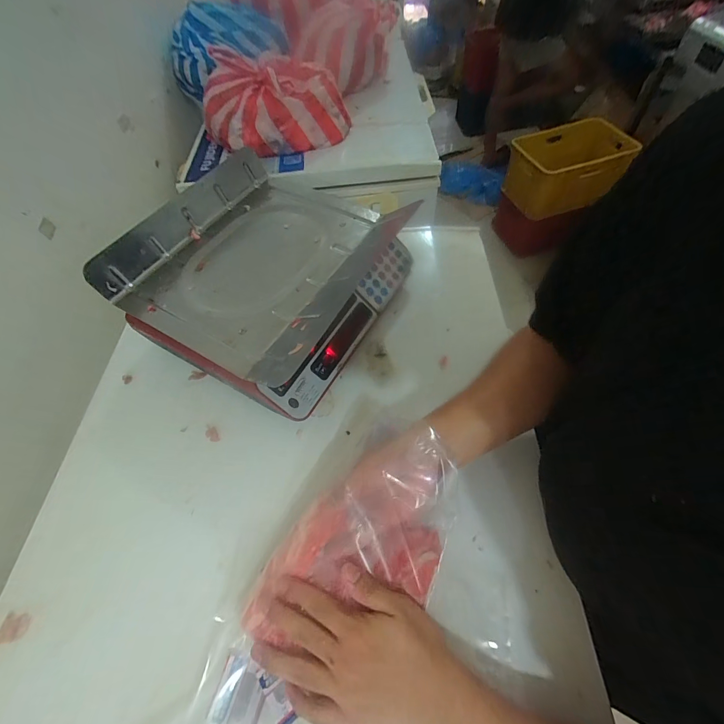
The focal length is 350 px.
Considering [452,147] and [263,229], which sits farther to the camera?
[452,147]

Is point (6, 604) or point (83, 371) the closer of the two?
point (6, 604)

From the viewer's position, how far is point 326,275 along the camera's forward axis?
1.655 ft

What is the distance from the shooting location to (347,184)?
2.793ft

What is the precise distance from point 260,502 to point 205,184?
494 mm

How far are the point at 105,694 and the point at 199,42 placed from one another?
4.266 ft

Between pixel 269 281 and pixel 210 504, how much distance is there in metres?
0.306

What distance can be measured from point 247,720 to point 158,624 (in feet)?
0.433

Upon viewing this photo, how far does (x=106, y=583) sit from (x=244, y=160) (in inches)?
24.96

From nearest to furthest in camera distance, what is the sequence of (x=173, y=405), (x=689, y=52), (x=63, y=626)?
(x=63, y=626) < (x=173, y=405) < (x=689, y=52)

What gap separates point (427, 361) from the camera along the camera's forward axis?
0.537m

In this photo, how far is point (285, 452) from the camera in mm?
471

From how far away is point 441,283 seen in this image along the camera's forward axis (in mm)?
628

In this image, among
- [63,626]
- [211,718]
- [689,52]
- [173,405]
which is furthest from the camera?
[689,52]

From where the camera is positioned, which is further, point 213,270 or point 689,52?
point 689,52

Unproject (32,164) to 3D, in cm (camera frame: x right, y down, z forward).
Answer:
(-79.5, -47.7, 84.4)

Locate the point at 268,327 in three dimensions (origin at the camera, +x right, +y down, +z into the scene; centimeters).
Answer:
(-12.1, -4.4, 45.5)

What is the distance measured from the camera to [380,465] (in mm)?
375

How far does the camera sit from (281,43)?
964mm

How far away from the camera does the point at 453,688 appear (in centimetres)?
27.9

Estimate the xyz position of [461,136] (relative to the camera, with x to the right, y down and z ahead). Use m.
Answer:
(0.676, -1.529, 2.369)

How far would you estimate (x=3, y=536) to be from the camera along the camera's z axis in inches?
18.63

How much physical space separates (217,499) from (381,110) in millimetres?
1053
